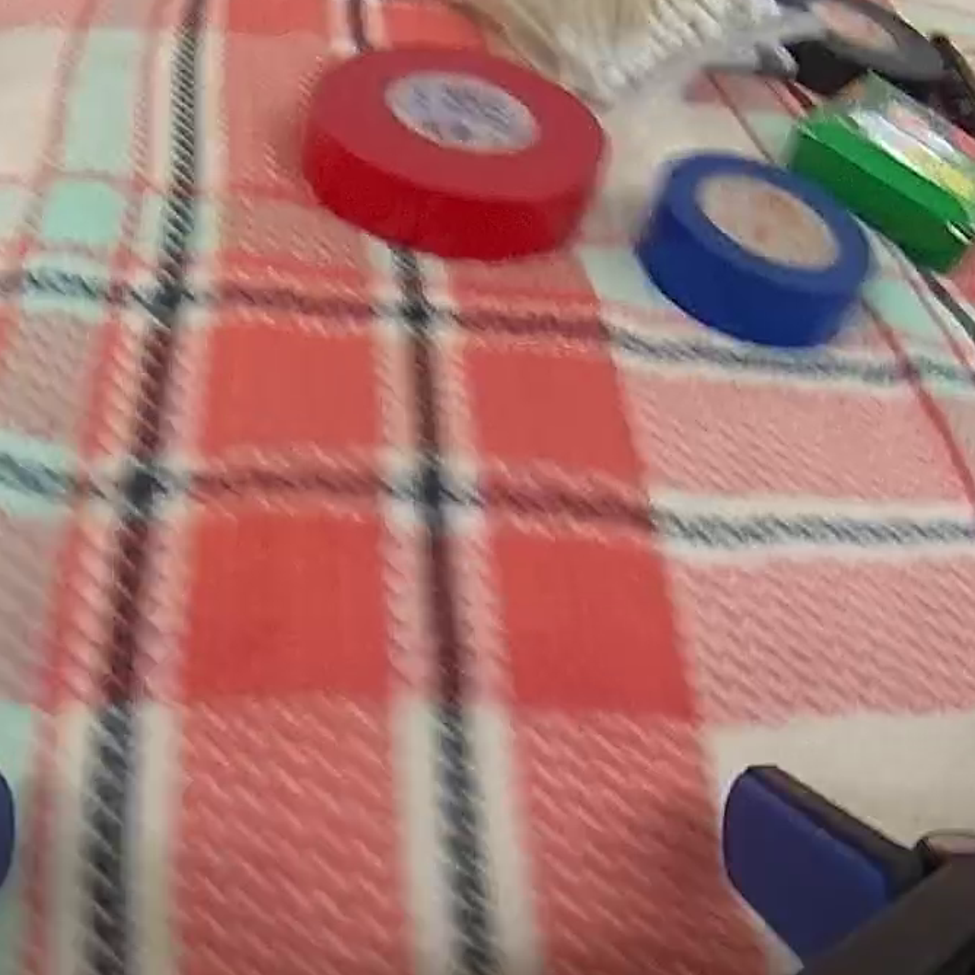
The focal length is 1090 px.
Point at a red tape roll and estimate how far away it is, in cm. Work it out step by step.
Location: (436, 149)
Edge pixels: (311, 113), (593, 190)
Size in the image = sqrt((593 - 311)^2 + (190 - 113)^2) = 292 px
Actual size: about 6.7 cm
Depth = focal length * actual size / size in the image = 1090 * 6.7 / 292 = 25.0 cm
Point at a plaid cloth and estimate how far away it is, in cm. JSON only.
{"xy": [372, 609], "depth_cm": 17.5}
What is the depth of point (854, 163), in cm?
27.3
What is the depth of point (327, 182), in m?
0.24
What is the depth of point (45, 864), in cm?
14.1
